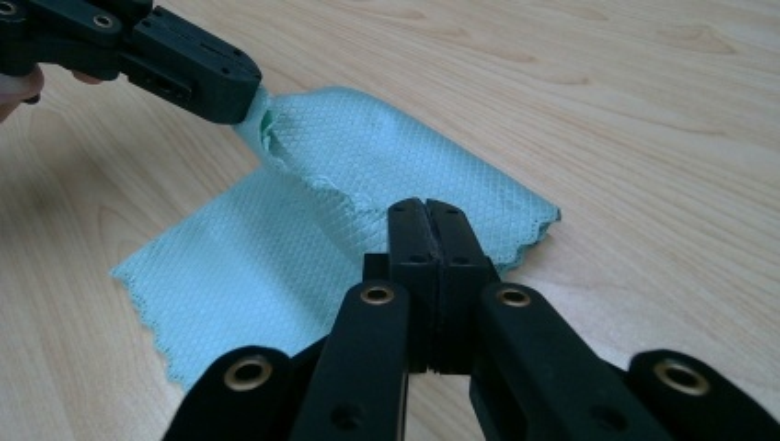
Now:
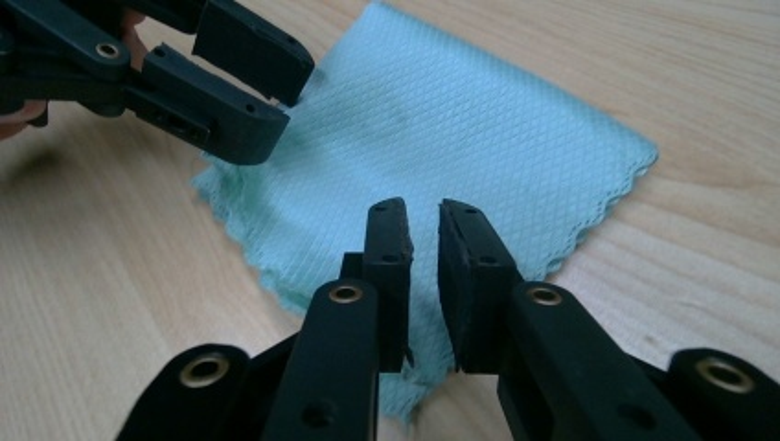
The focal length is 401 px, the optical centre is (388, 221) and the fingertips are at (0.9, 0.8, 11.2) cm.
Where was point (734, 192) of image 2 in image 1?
[585, 292]
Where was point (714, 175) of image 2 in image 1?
[570, 275]
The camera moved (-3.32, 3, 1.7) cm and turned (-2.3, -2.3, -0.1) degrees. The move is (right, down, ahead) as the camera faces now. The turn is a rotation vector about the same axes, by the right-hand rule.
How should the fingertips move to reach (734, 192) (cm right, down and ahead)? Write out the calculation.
Match in image 1: (585, 292)
Lens distortion: small
Without the rotation = (585, 292) rotated by (2.3, 2.3, 0.1) degrees = (604, 277)
Shift in x = 604 - 734 = -130 px
Pixels from centre = 604 - 388 = 216 px
Depth = (focal length × move right - pixels from centre × move ahead) / shift = (401 × (-3.32) - 216 × 1.7) / (-130) = (-1331.32 - 367.2) / (-130) = -1698.52 / (-130) = 13.1 cm
Right of the camera ≈ 11.5 cm
Down from the camera ≈ -1.0 cm
Offset = (right, down, depth) - fingertips = (11.5, -1.0, 13.1) - (0.9, 0.8, 11.2) = (10.6, -1.8, 1.9) cm
Between the fingers? no
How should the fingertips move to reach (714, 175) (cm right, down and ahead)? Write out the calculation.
Match in image 1: (570, 275)
Lens distortion: small
Without the rotation = (570, 275) rotated by (2.3, 2.3, 0.1) degrees = (589, 260)
Shift in x = 589 - 714 = -125 px
Pixels from centre = 589 - 388 = 201 px
Depth = (focal length × move right - pixels from centre × move ahead) / shift = (401 × (-3.32) - 201 × 1.7) / (-125) = (-1331.32 - 341.7) / (-125) = -1673.02 / (-125) = 13.4 cm
Right of the camera ≈ 11.1 cm
Down from the camera ≈ -1.6 cm
Offset = (right, down, depth) - fingertips = (11.1, -1.6, 13.4) - (0.9, 0.8, 11.2) = (10.2, -2.4, 2.2) cm
Between the fingers? no
